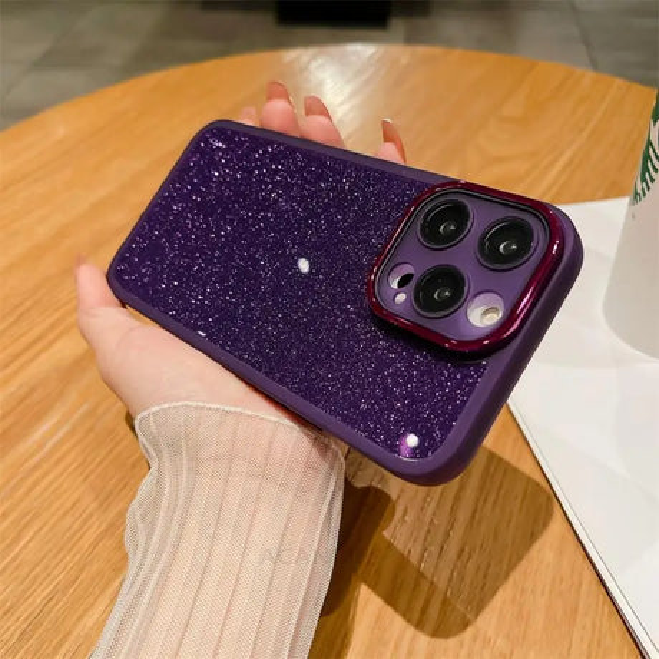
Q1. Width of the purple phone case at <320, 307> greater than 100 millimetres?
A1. No

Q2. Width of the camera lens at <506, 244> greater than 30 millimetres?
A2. No

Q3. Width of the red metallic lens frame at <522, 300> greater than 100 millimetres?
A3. No

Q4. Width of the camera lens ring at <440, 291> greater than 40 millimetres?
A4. No

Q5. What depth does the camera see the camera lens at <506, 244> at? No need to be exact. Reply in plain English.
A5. In this image, the depth of the camera lens at <506, 244> is roughly 32 centimetres.

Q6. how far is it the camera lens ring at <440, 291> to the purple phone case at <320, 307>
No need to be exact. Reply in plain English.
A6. Taking depth into account, the camera lens ring at <440, 291> and the purple phone case at <320, 307> are 4 centimetres apart.

